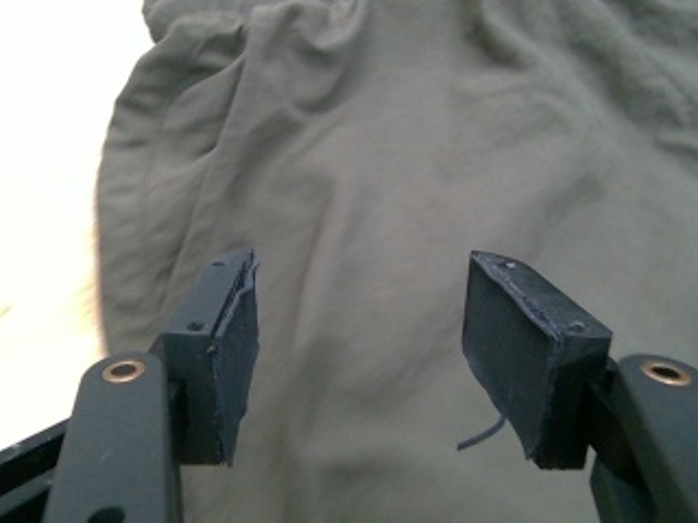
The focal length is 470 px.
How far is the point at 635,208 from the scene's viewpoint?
0.175 metres

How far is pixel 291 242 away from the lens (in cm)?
15.5

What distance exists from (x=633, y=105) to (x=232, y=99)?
0.513 ft

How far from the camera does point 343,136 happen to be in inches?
7.01

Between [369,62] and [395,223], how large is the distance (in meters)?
0.076

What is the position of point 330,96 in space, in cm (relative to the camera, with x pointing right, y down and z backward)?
(-0.7, -6.4, -18.3)

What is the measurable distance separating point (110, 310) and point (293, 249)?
0.191 ft

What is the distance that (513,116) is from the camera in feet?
0.610

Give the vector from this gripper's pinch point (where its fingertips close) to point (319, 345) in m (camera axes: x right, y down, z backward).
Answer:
(-0.012, 0.019, -0.028)

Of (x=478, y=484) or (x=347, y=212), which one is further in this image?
(x=347, y=212)

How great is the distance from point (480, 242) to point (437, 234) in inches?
0.58

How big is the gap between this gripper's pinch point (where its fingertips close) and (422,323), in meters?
0.041

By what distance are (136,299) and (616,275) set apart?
0.151 meters

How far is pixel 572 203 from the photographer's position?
0.173 meters

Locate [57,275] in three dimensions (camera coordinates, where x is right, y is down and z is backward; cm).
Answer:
(-10.2, 0.5, -15.8)

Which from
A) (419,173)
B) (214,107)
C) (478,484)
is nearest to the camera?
(478,484)

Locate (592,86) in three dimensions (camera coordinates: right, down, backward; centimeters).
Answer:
(9.8, -7.1, -19.7)

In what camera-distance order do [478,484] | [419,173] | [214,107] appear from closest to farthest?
[478,484]
[214,107]
[419,173]

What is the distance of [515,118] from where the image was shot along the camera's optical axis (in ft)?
0.609

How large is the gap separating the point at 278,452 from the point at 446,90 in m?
0.151

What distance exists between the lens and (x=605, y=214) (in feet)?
0.567

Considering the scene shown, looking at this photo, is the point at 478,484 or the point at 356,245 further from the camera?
the point at 356,245

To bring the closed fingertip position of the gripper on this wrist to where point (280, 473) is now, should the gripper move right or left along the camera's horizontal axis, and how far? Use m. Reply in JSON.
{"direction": "left", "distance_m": 0.023}

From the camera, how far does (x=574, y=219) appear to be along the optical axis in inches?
6.72

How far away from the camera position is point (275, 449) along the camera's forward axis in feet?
0.436

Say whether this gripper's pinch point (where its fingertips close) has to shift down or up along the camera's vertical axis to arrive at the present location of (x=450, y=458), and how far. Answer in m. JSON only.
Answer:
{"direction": "down", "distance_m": 0.049}
